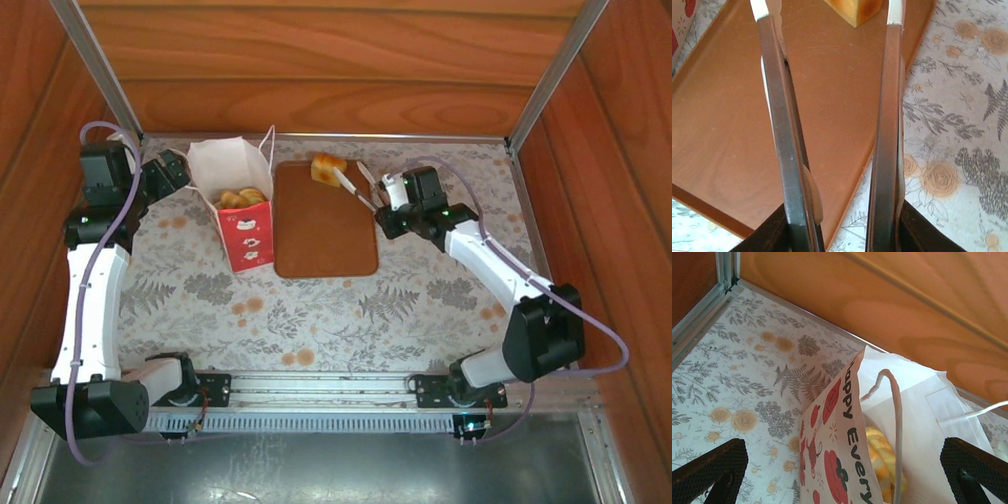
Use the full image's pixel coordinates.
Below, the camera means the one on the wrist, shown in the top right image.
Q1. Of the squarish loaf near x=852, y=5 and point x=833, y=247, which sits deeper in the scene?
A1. The squarish loaf near x=852, y=5.

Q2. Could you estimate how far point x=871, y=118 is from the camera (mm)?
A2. Approx. 261 mm.

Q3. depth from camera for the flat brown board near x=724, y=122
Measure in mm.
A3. Approx. 270 mm.

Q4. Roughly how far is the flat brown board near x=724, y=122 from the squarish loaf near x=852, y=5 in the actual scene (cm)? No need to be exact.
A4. Approx. 21 cm.

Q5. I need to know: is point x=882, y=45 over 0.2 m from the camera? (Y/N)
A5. Y.

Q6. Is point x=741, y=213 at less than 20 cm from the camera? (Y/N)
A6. N.

